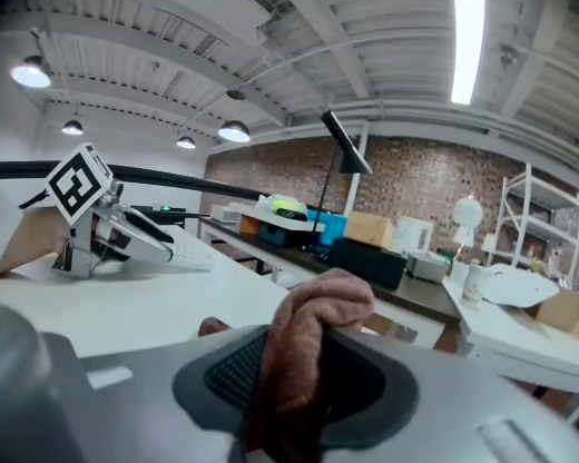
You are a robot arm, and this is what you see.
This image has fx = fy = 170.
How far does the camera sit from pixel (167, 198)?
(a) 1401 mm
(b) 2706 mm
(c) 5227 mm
c
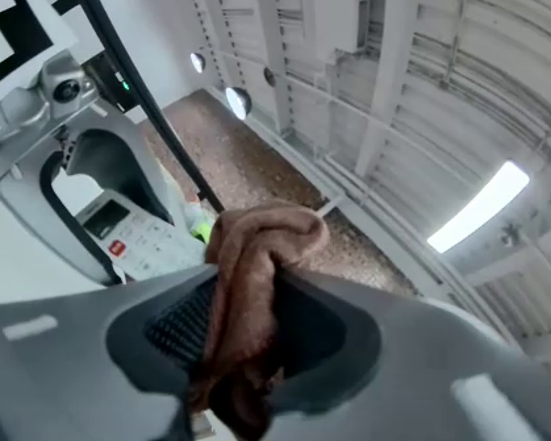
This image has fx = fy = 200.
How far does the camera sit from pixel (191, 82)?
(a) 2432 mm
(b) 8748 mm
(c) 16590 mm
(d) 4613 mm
d
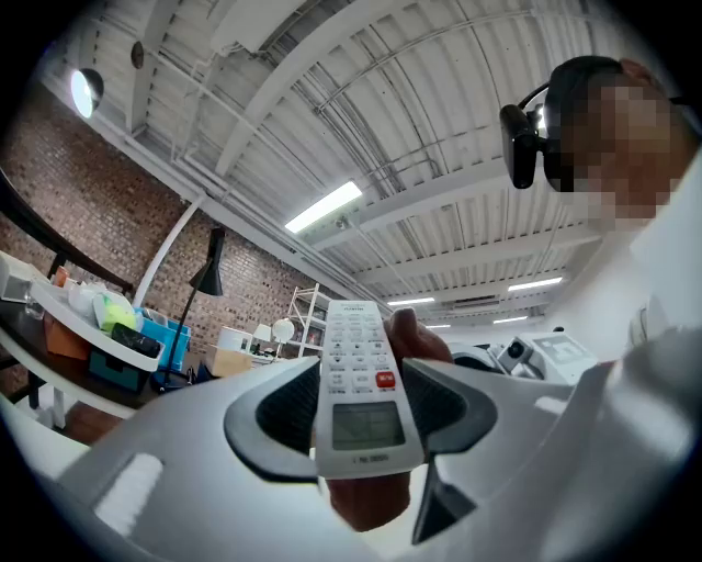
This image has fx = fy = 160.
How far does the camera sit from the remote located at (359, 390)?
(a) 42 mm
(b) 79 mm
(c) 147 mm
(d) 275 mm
b
